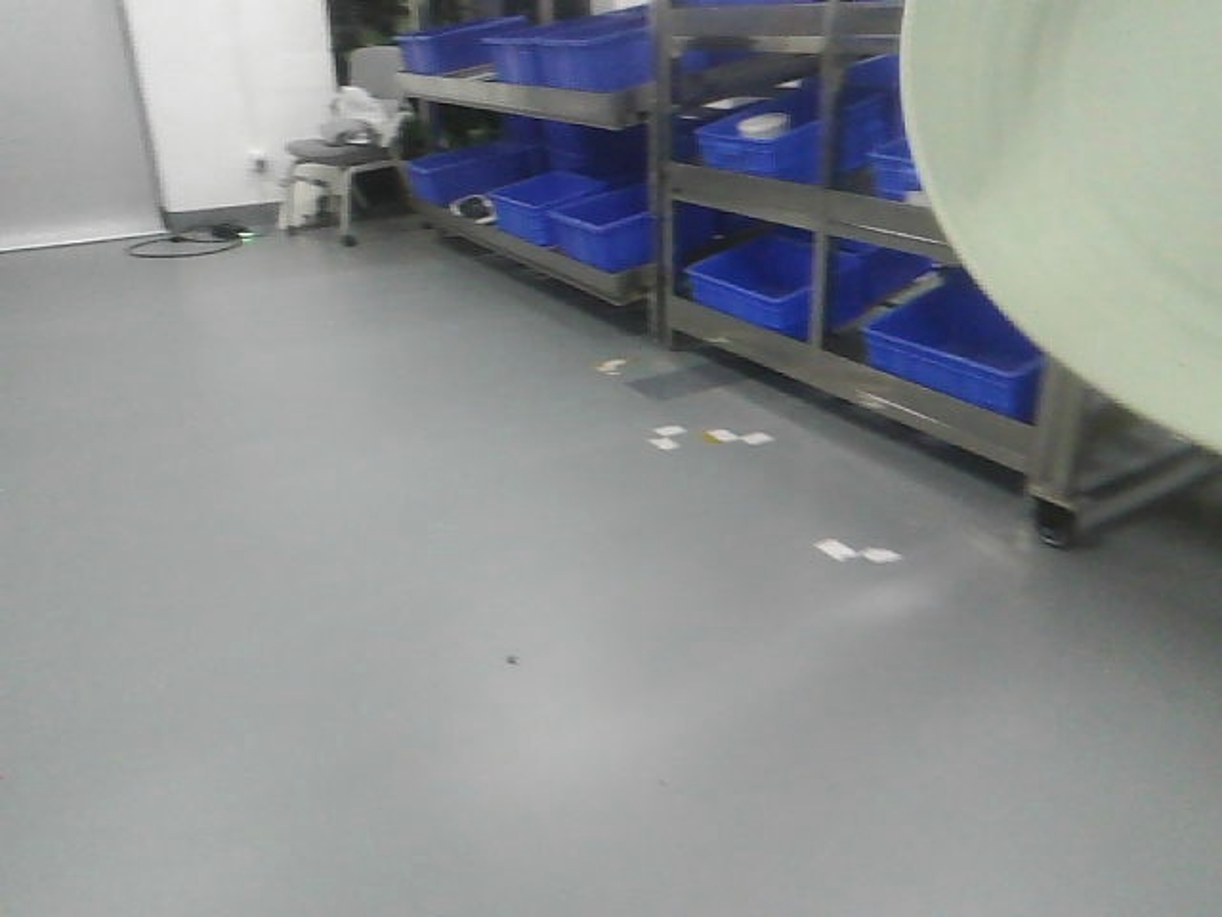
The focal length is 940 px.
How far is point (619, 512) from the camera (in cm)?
201.8
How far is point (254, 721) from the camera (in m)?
1.441
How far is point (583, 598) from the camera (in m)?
1.735
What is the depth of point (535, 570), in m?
1.834
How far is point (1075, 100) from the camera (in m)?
0.241
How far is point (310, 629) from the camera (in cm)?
166.6
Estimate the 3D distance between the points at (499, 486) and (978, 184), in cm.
187.4
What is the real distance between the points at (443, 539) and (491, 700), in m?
0.538
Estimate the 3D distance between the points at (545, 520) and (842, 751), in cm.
84.7
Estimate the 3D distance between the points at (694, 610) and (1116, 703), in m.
0.678
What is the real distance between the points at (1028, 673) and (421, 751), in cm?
94.8
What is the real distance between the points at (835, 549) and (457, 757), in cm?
86.8
